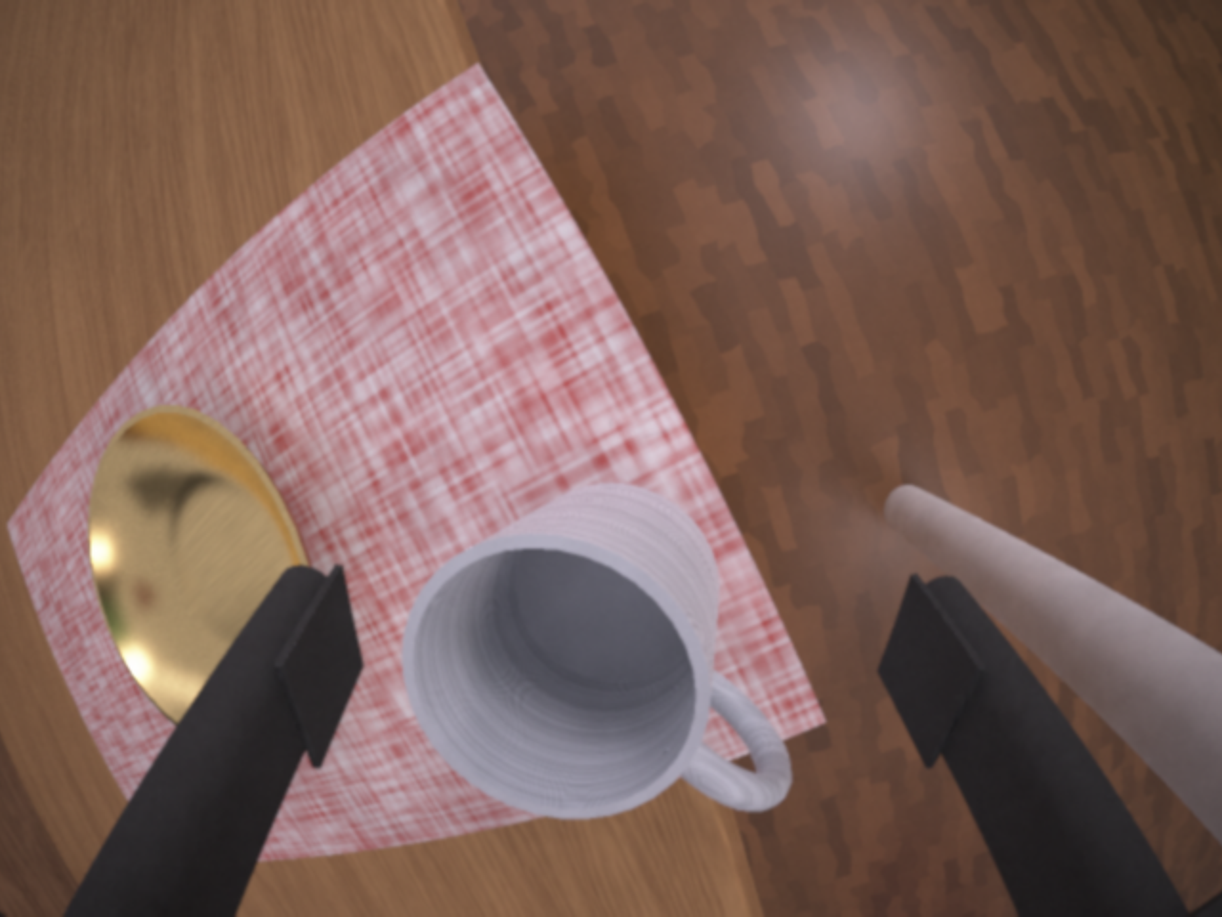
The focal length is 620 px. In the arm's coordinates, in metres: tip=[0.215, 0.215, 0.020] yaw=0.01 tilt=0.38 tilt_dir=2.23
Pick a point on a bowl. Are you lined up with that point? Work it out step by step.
Bowl: at (184, 547)
Where the gripper would land: (676, 529)
Gap right in the picture ≈ -0.218 m
Gap up in the picture ≈ -0.030 m
Picture right, in the arm's axes = (cos(yaw), sin(yaw)) = (cos(0.01), sin(0.01)) = (1.000, 0.010)
Picture up, in the arm's axes = (-sin(yaw), cos(yaw)) = (-0.010, 1.000)
Move = gap right × picture right + gap up × picture up = -0.218 × (1.000, 0.010) + (-0.030) × (-0.010, 1.000) = (-0.218, -0.032) m
Target = tip + move = (0.215, 0.215) + (-0.218, -0.032) = (-0.003, 0.183) m
Length of the move = √((-0.218)² + (-0.032)²) = 0.220 m
Lined up (within 0.02 m)? 0.220 ≥ 0.02, so no
